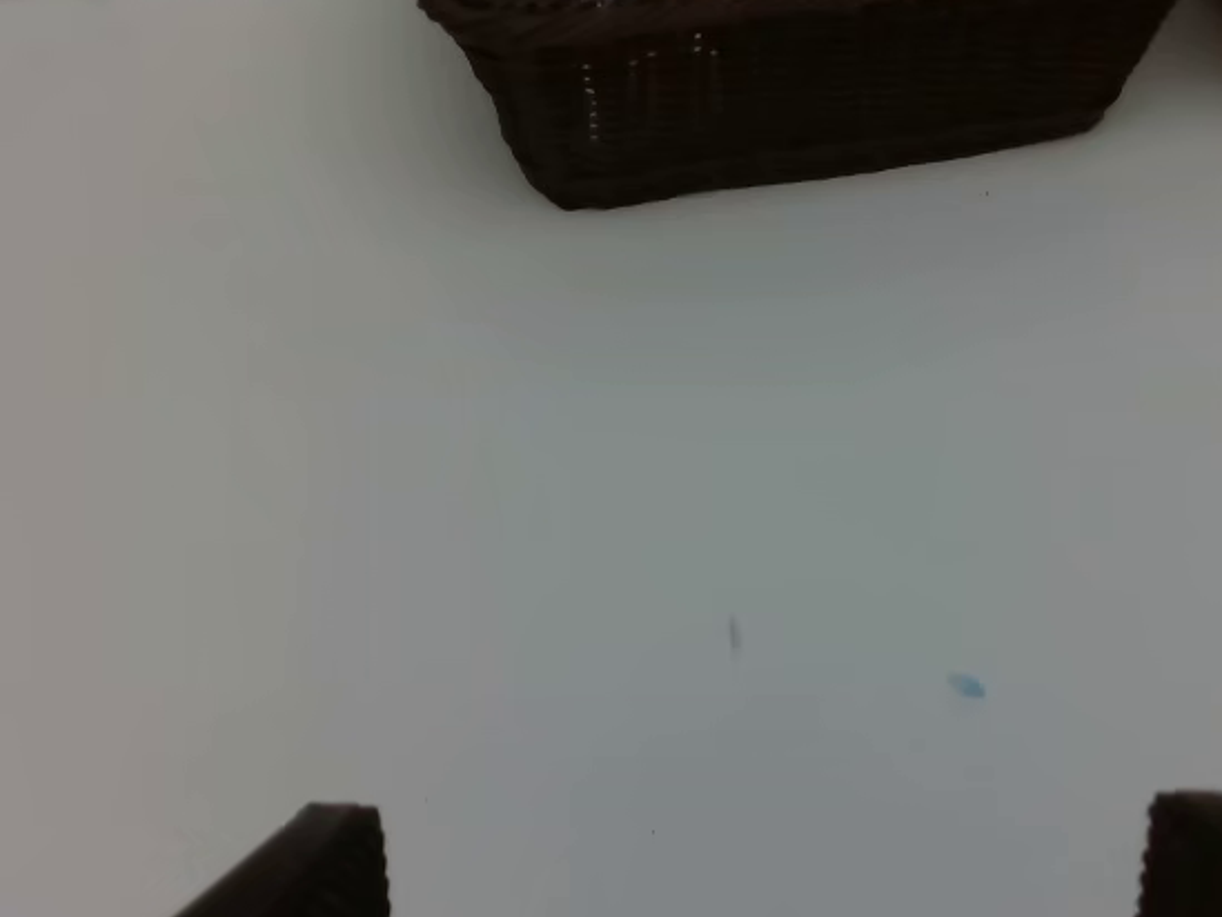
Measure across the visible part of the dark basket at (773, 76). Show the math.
Actual size ≈ 24.8 cm
Edge pixels: (488, 90), (1120, 90)
Size in the image = 1120 − 488 = 632 px
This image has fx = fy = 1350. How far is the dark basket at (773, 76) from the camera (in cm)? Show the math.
Depth = focal length × actual size ÷ size in the image = 1350 × 24.8 ÷ 632 = 53.0 cm
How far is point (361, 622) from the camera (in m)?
0.423
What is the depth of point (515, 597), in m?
0.431
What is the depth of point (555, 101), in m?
0.476
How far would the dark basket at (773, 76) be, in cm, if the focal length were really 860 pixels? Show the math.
Depth = focal length × actual size ÷ size in the image = 860 × 24.8 ÷ 632 = 33.7 cm
